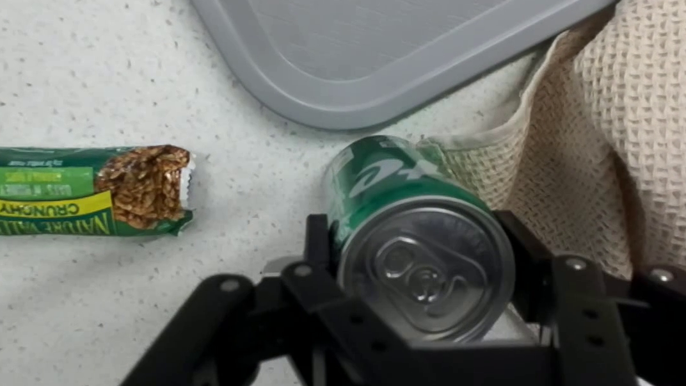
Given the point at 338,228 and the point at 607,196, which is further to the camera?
the point at 607,196

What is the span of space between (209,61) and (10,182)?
10.4 cm

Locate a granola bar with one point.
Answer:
[58,191]

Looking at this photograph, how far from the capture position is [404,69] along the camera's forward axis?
8.48 inches

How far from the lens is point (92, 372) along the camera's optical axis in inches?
10.54

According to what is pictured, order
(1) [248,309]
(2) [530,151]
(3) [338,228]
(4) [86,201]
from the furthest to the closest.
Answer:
(2) [530,151]
(4) [86,201]
(3) [338,228]
(1) [248,309]

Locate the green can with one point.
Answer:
[423, 245]

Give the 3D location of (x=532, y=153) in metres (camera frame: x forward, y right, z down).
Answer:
(0.232, 0.093, -0.019)

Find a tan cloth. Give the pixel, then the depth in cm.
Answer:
(658, 123), 16.4 cm

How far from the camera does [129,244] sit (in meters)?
0.244

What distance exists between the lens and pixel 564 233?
22.3 cm

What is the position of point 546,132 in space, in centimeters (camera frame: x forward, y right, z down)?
(22.3, 9.5, -2.9)

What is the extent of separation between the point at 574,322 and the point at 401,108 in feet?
0.444

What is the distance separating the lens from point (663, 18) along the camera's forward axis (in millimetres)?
173

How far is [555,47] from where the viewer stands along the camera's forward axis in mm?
218

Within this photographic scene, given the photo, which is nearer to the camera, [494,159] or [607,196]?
[607,196]

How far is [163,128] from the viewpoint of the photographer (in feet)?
0.740

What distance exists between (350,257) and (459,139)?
10.1 centimetres

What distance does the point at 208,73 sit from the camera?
0.218 m

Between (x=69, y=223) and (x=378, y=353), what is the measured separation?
0.608ft
